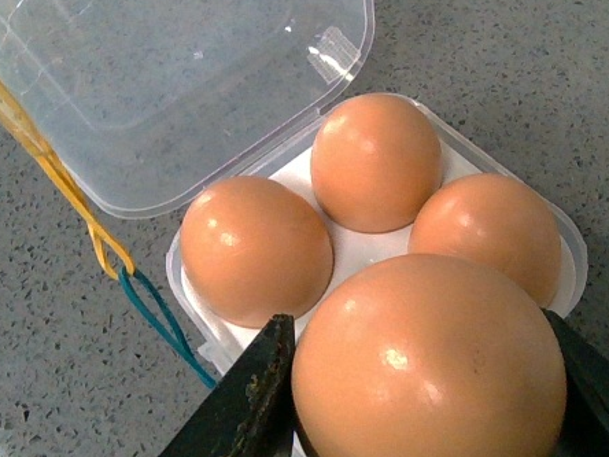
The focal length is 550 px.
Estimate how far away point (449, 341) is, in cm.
7.7
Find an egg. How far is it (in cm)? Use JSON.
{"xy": [430, 373], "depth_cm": 7.5}
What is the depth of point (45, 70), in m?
0.139
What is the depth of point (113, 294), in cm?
20.0
